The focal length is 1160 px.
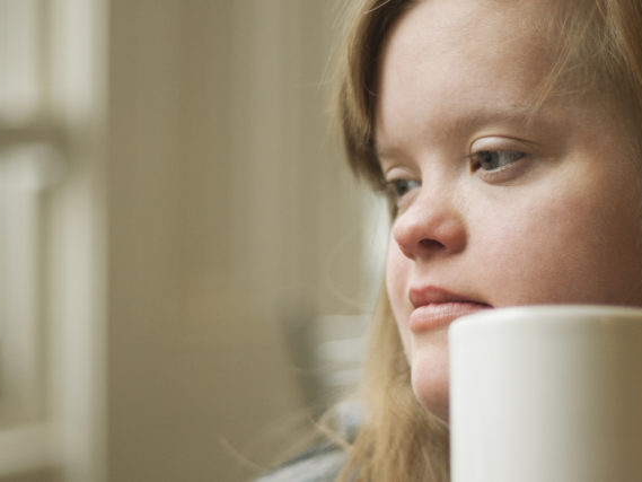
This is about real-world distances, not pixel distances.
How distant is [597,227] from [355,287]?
4.46 ft

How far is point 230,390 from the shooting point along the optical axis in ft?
6.27

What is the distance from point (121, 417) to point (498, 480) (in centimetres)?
134

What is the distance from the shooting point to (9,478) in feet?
5.45

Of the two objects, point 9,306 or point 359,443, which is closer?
point 359,443

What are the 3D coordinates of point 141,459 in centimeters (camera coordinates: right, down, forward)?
(-28, 34, 179)

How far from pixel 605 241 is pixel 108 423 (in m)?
1.18

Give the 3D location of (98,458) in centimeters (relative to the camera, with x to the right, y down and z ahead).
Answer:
(-33, 33, 174)

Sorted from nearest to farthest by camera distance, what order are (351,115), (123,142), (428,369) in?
(428,369), (351,115), (123,142)

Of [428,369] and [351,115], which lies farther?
[351,115]

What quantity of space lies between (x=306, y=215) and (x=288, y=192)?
58 millimetres

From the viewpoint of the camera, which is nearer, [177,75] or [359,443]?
[359,443]

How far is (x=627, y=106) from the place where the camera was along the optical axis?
725mm

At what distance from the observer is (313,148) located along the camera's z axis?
1.99 meters

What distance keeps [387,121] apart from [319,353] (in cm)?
85

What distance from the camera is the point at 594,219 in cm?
71

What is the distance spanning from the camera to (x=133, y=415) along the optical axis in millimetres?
1779

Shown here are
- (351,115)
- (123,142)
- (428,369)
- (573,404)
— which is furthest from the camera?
(123,142)

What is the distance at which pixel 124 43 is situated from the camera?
173 cm

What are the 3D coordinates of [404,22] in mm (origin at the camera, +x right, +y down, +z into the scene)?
(60, -157, 827)

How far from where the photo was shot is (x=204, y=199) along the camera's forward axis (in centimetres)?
189

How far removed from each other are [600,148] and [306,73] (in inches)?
50.3

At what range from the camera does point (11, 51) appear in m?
1.79
